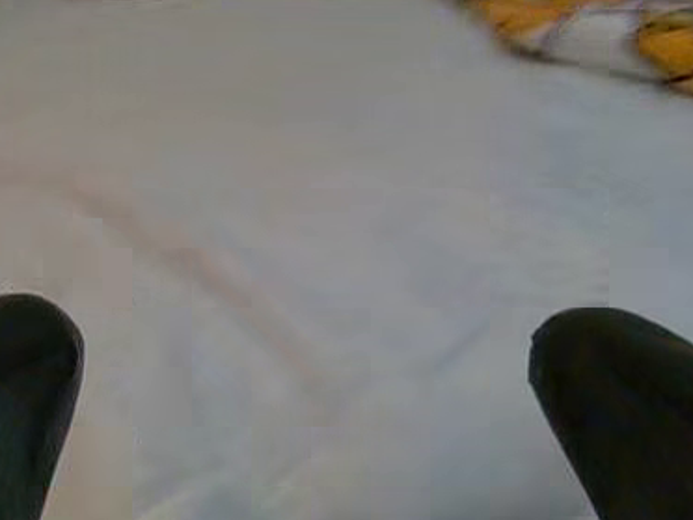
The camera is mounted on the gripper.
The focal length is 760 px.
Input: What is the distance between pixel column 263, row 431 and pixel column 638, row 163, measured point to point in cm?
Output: About 36.6cm
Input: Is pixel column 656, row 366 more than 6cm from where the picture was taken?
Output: Yes
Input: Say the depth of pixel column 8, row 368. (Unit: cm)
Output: About 7.6cm
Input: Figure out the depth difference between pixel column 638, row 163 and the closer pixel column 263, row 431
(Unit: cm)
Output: About 21.9cm
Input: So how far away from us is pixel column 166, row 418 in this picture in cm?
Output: About 36.4cm
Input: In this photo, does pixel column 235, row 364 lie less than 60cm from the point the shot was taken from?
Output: Yes
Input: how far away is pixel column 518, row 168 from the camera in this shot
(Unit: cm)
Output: About 58.0cm
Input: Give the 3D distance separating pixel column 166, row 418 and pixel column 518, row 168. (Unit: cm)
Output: About 33.6cm
